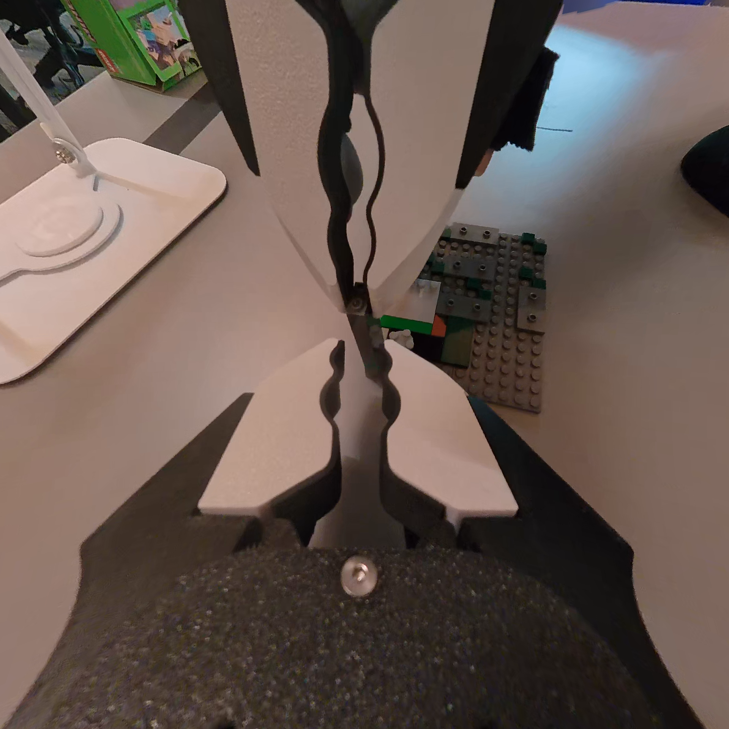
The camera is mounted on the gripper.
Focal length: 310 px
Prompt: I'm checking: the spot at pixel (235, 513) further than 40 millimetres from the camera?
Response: yep

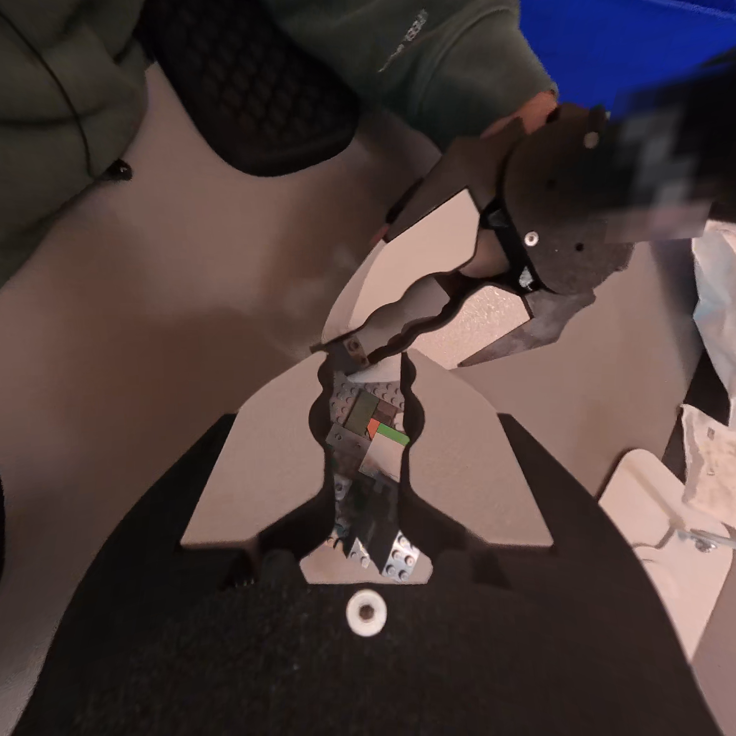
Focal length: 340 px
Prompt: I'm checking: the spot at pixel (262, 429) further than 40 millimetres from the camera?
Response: yep

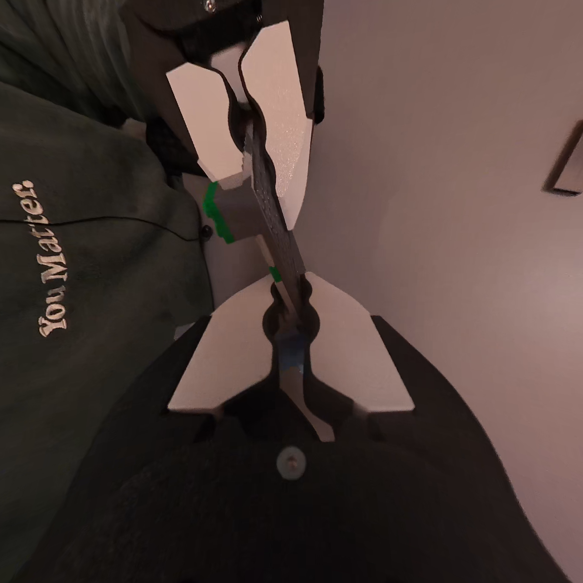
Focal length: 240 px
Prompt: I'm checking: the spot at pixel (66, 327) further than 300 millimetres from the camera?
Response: nope

